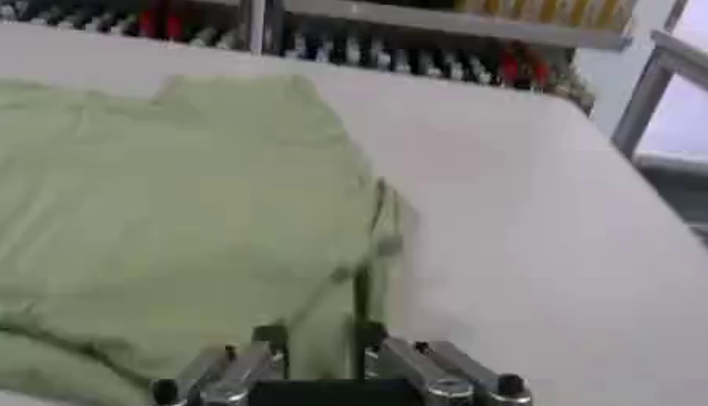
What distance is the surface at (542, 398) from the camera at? ~28.3 centimeters.
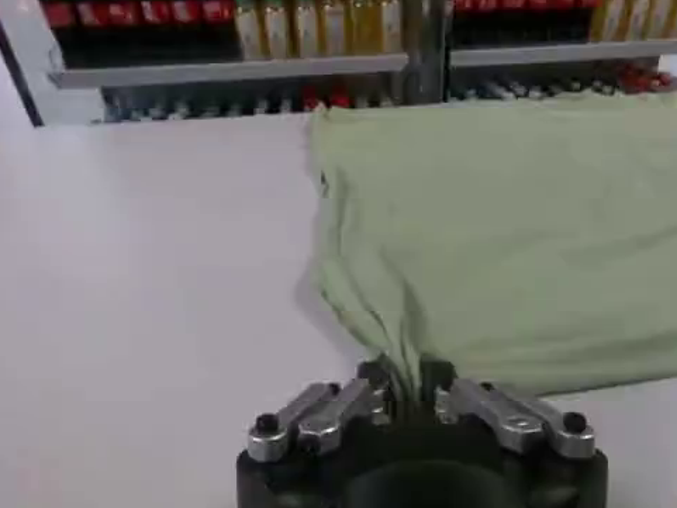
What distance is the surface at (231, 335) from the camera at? ~24.9 centimeters.
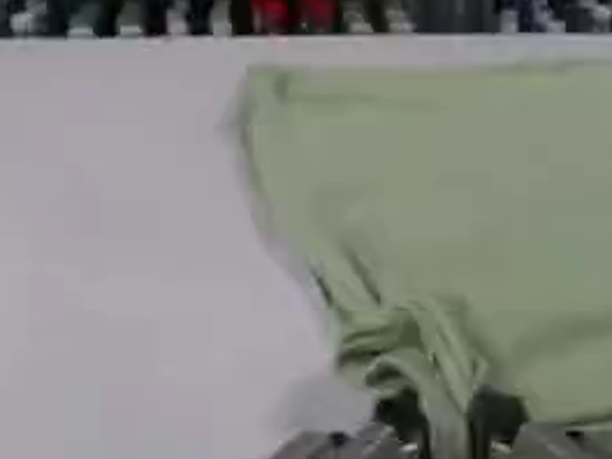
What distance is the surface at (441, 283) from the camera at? ~28.5 centimeters.
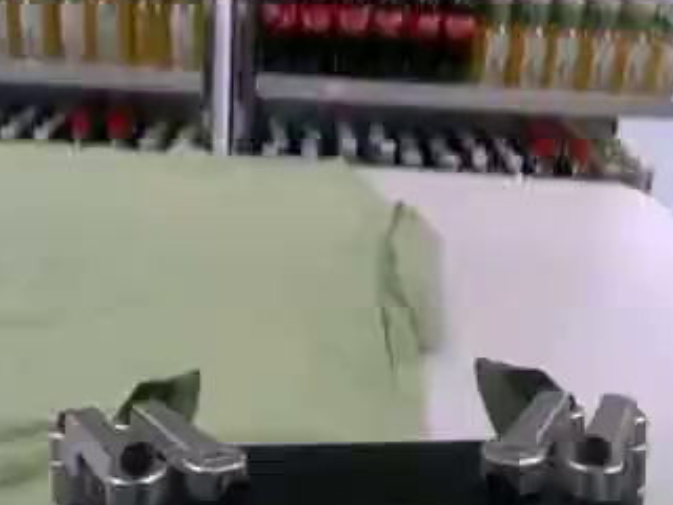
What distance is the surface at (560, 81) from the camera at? ~143.0 centimeters.
